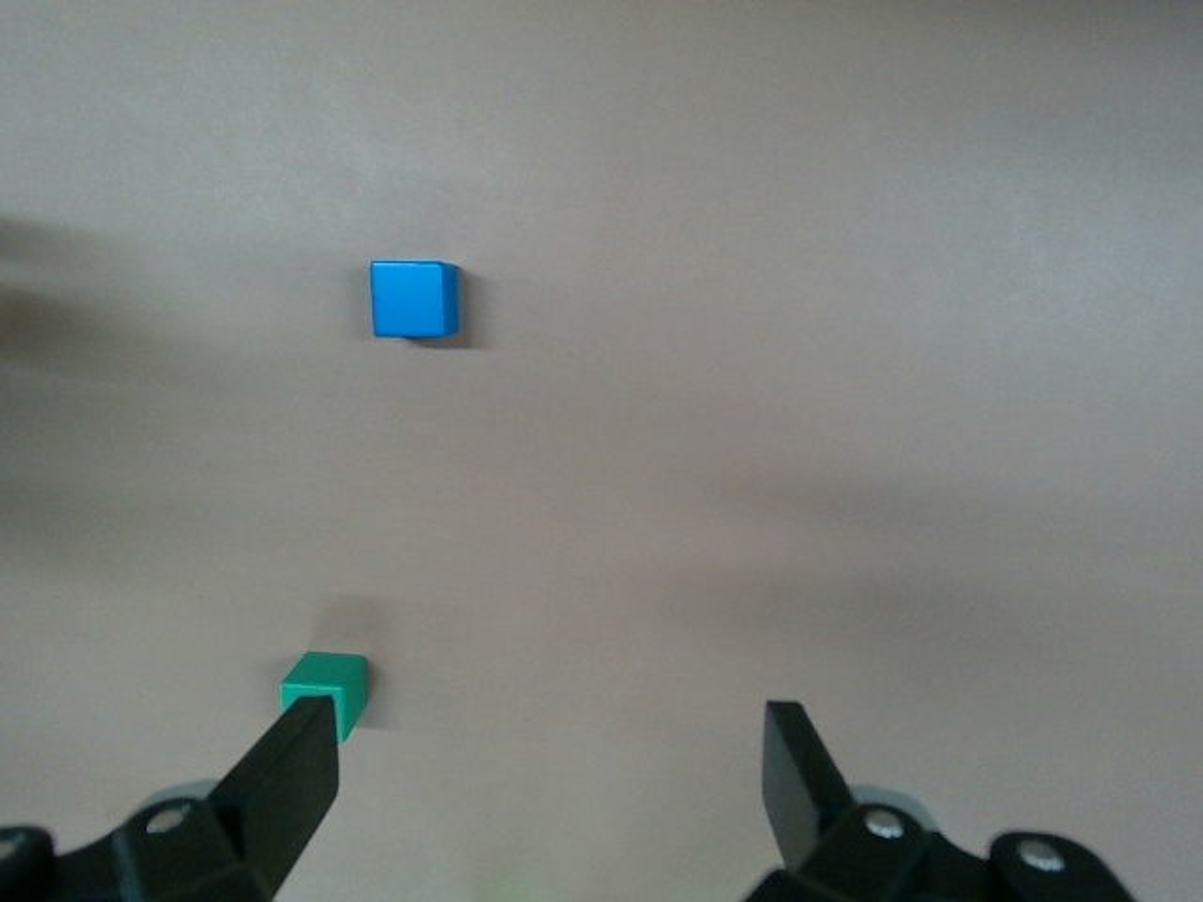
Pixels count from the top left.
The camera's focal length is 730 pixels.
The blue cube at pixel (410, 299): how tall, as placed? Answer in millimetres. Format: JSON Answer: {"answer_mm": 49}
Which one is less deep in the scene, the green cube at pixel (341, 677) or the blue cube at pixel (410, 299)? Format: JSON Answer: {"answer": "blue cube"}
